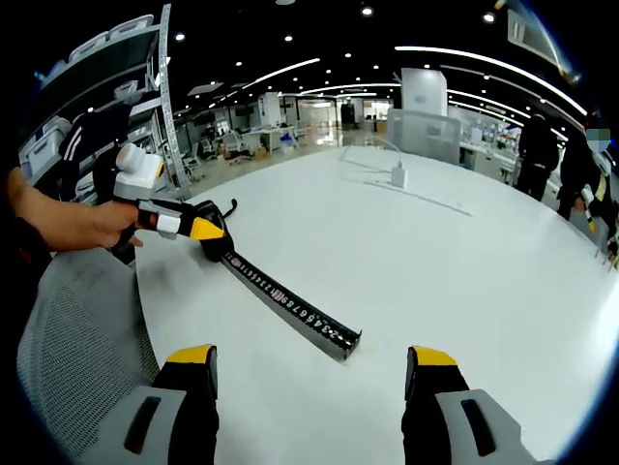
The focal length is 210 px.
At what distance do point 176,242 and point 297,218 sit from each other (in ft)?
0.84

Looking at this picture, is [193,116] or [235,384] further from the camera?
[193,116]

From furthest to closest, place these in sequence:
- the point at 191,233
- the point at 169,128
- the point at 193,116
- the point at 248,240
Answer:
1. the point at 193,116
2. the point at 169,128
3. the point at 248,240
4. the point at 191,233

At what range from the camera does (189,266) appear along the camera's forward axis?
0.952 feet

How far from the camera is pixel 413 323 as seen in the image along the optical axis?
7.35 inches

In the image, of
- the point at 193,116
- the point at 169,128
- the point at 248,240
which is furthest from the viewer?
the point at 193,116

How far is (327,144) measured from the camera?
4064 mm

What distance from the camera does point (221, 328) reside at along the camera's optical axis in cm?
19.9

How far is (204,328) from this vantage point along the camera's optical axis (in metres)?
0.20

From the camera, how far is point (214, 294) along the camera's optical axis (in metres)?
0.24

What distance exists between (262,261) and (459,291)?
10.80 inches

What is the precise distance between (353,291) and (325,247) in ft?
0.30

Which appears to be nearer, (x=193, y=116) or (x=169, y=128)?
(x=169, y=128)

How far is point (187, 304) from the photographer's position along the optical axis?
227mm

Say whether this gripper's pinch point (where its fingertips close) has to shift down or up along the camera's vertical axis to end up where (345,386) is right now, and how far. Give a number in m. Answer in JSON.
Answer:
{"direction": "down", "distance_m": 0.056}

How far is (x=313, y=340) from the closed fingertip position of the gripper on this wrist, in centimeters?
6.4

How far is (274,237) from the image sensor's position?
1.095 feet

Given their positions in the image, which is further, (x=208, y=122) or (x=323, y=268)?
(x=208, y=122)

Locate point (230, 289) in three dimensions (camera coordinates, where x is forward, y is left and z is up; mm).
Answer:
(248, 105, -54)

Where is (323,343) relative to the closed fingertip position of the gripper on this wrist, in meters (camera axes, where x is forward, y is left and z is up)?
(0.052, -0.007, -0.028)

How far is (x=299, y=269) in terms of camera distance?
26.8cm

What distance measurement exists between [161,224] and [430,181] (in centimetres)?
66.8

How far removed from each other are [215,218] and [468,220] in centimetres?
48.7

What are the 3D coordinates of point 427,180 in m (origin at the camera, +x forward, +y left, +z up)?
(0.538, -0.356, 0.207)

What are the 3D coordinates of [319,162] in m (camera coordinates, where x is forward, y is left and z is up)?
(0.745, -0.030, 0.330)

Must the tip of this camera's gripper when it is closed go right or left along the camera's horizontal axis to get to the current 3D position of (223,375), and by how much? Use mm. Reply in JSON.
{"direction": "left", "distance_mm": 87}

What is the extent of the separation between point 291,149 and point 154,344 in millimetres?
4551
